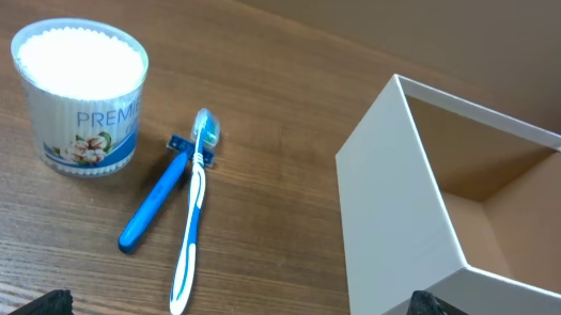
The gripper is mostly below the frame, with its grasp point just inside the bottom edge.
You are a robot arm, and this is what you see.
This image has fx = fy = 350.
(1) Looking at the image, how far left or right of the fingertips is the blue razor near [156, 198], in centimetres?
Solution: left 6.1
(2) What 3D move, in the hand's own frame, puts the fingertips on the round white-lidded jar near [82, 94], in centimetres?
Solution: left 9.5; up 3.0; forward 13.8
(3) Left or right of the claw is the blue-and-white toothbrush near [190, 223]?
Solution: left
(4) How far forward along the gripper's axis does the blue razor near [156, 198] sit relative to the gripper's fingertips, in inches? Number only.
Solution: 5.9
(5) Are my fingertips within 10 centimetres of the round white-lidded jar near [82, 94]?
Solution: no
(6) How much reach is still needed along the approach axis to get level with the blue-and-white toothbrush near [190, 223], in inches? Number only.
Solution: 5.5
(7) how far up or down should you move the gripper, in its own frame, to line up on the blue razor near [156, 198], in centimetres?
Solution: down 4.6
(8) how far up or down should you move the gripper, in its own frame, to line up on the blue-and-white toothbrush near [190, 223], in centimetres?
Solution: down 6.1
